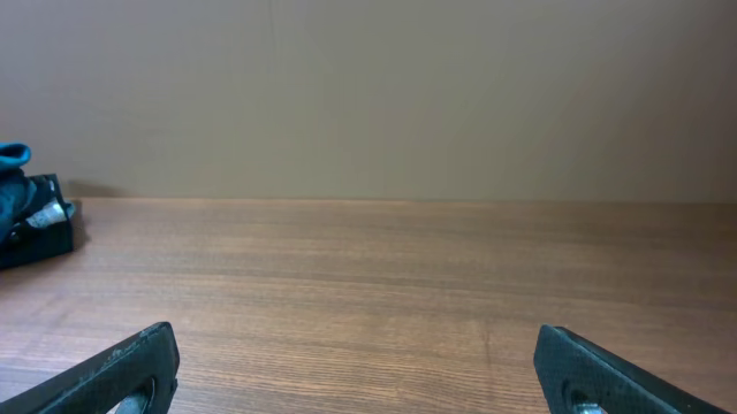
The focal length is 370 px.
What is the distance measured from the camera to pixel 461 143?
22.80 inches

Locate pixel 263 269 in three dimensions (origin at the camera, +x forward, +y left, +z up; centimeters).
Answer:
(46.4, 12.6, -7.9)

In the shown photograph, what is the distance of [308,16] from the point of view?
525 mm

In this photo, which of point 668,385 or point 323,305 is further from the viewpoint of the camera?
point 323,305

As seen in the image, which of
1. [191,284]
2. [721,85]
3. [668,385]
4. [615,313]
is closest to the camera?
[668,385]

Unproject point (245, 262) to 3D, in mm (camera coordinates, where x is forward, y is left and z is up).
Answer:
(479, 153, -73)

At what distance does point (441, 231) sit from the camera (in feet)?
1.732

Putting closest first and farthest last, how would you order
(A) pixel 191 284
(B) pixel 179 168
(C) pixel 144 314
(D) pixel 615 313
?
(D) pixel 615 313 → (C) pixel 144 314 → (A) pixel 191 284 → (B) pixel 179 168

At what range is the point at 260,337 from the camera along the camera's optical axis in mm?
359

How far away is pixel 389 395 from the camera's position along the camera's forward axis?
0.969 ft

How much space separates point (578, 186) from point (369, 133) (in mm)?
342

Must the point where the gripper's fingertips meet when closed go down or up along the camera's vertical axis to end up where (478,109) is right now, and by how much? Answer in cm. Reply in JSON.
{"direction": "up", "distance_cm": 17.8}

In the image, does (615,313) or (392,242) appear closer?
(615,313)

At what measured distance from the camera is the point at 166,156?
0.657 m

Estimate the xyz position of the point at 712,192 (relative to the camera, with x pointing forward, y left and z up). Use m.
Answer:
(0.564, -0.530, 0.021)

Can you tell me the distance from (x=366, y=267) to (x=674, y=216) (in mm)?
457

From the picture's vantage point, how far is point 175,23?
1.806 feet

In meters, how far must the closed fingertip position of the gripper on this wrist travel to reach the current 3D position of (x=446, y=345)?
0.272

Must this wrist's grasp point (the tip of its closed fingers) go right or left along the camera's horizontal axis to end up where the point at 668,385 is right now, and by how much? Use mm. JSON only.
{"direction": "right", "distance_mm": 52}

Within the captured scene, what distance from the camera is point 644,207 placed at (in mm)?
566

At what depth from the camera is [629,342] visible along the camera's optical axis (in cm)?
33.2

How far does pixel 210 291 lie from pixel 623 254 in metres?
0.500

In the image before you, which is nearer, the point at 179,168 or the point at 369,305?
the point at 369,305

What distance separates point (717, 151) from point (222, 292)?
0.707m

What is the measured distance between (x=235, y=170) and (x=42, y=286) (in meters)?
0.307

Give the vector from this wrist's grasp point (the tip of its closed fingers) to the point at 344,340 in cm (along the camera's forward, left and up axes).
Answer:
(25.5, 1.9, -9.2)

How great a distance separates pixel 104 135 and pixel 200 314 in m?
0.455
